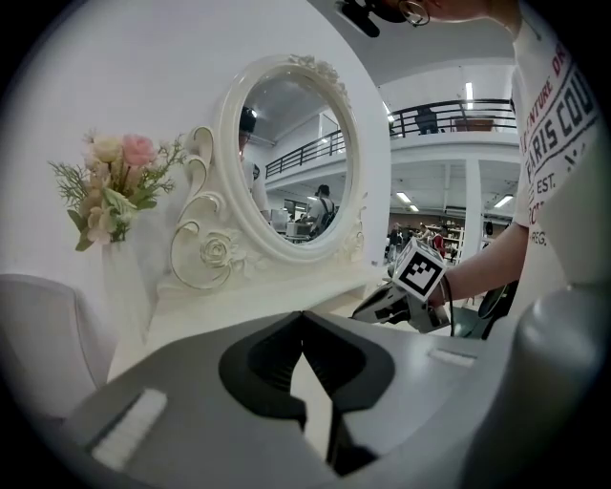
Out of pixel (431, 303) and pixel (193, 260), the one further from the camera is pixel (193, 260).
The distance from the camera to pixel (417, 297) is 18.1 centimetres.
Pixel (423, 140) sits 191.3 centimetres from the camera.
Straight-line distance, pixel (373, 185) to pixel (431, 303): 62.2 centimetres.
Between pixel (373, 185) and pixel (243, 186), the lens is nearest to pixel (243, 186).
